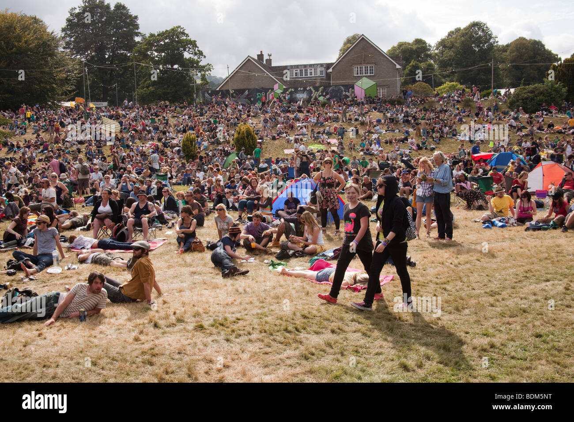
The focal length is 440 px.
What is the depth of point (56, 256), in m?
8.656
